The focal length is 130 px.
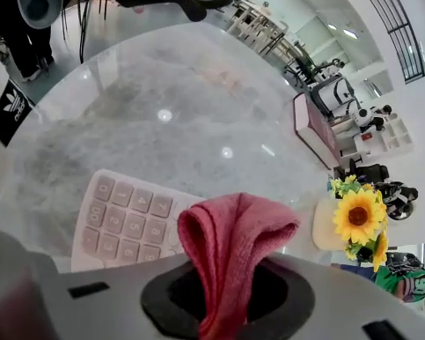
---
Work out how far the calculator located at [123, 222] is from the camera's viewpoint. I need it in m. The depth is 0.099 metres.
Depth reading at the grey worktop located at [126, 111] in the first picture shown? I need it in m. The camera is 0.143 metres from the grey worktop located at [126, 111] in the first picture shown.
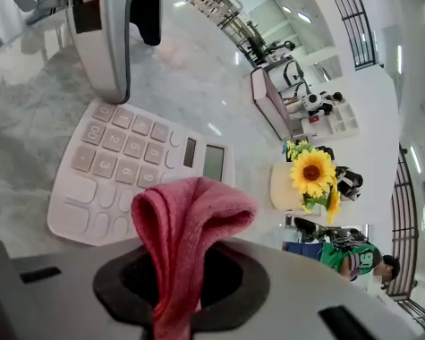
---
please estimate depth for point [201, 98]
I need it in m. That's 0.194 metres.
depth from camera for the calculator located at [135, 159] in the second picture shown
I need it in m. That's 0.095 metres.
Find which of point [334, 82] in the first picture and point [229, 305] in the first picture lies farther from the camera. Point [334, 82] in the first picture.
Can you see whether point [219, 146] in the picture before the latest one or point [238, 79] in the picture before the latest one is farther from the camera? Point [238, 79] in the picture before the latest one, by depth.
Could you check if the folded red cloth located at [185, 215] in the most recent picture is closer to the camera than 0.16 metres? yes
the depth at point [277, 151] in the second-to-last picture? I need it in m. Somewhere near 0.236 metres.
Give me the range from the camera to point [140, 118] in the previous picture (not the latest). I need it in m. It's about 0.148 metres away.
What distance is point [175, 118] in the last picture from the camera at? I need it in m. Estimated at 0.153 metres.
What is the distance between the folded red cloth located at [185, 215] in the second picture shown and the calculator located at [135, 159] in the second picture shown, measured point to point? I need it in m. Approximately 0.059 metres.
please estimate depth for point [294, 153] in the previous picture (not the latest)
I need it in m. Looks like 0.263 metres.
